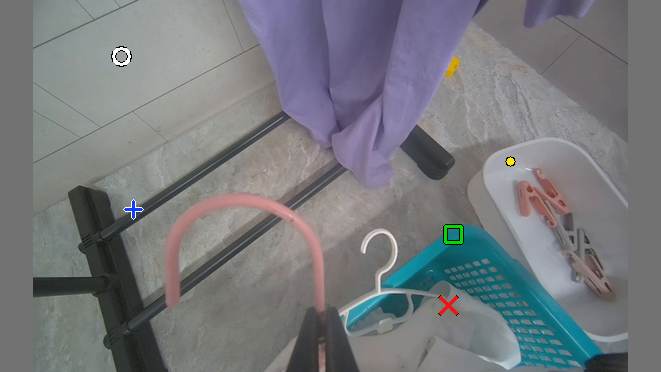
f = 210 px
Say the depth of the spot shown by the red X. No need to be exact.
25 cm
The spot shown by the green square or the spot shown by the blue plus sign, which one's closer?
The spot shown by the green square
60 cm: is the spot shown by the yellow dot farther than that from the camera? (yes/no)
No
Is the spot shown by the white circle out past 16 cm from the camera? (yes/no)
Yes
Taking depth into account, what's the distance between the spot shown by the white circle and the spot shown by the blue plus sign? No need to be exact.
24 cm
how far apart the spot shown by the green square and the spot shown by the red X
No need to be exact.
8 cm
